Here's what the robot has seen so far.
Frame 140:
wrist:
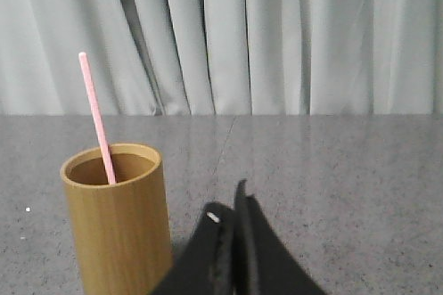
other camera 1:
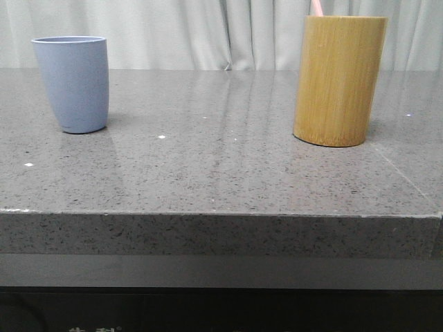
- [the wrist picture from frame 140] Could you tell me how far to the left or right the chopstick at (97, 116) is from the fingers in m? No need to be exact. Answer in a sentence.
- Laterally, the chopstick at (97, 116) lies away from the gripper tips by 0.12 metres left.
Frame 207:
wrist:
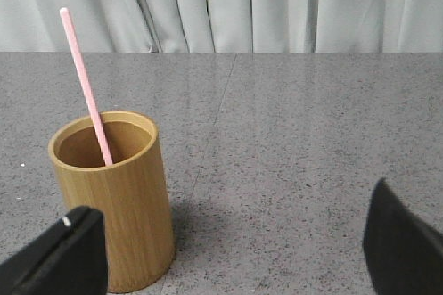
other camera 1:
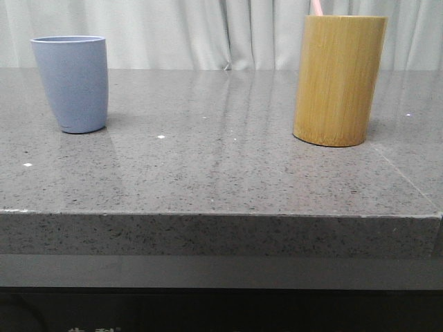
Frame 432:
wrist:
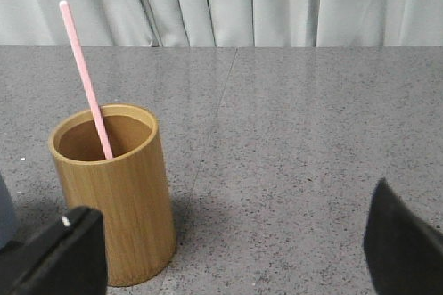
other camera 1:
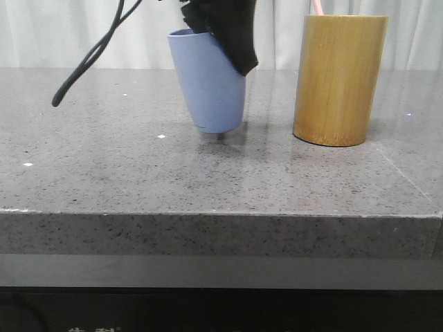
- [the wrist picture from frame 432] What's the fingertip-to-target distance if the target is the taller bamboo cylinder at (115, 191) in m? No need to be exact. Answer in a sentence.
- Measured at the fingertips, my distance to the taller bamboo cylinder at (115, 191) is 0.22 metres.
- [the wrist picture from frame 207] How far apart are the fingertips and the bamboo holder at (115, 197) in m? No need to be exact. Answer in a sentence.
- The bamboo holder at (115, 197) is located 0.22 metres from the end effector's fingertips.
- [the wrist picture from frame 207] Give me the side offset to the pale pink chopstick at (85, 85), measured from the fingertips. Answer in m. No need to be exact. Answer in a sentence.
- The sideways correction needed to align the end effector with the pale pink chopstick at (85, 85) is 0.12 metres left.
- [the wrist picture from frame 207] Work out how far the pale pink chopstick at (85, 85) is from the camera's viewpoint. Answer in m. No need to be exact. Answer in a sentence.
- Looking through the camera, the pale pink chopstick at (85, 85) is about 0.36 metres away.
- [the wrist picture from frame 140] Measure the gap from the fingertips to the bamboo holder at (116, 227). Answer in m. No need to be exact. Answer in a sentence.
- The distance separating the bamboo holder at (116, 227) from the fingertips is 0.24 metres.
